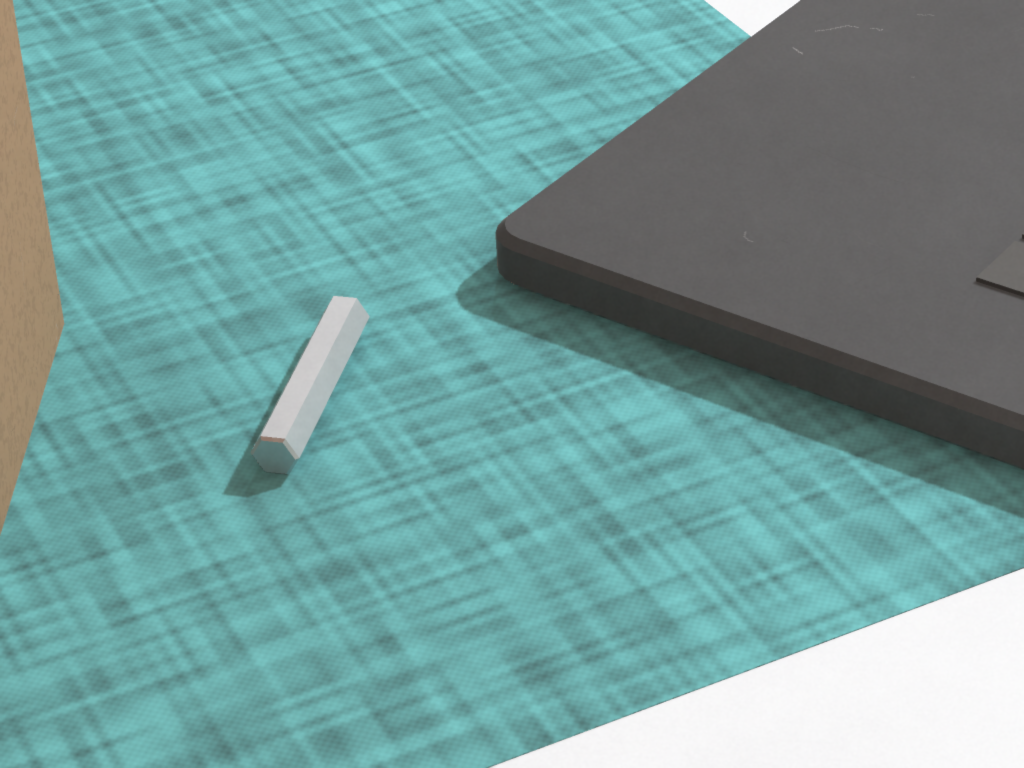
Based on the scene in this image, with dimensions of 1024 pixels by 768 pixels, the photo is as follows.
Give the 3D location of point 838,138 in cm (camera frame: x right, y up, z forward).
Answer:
(7.0, 5.2, 58.7)

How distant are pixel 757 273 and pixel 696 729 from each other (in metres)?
0.12

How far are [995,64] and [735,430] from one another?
136 millimetres

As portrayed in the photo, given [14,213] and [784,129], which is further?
[784,129]

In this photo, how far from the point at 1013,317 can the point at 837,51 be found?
11.3 centimetres

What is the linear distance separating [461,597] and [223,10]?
23.9 cm

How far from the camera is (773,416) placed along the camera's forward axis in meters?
0.53

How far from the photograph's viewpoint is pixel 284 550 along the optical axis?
0.50m

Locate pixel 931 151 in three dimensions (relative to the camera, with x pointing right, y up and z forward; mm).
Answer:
(88, 49, 581)

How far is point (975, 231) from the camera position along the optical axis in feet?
1.82

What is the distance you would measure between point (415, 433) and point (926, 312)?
101mm

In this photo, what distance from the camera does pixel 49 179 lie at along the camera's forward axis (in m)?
0.61

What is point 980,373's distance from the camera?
51.3cm

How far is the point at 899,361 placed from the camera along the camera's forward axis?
51.7 centimetres

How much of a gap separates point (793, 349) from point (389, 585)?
0.09m

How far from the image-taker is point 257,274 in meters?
0.57

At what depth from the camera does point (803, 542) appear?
0.49 meters

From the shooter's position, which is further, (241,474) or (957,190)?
(957,190)

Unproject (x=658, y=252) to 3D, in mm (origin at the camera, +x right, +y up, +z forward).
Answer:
(29, 26, 553)

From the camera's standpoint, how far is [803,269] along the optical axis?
0.55 meters
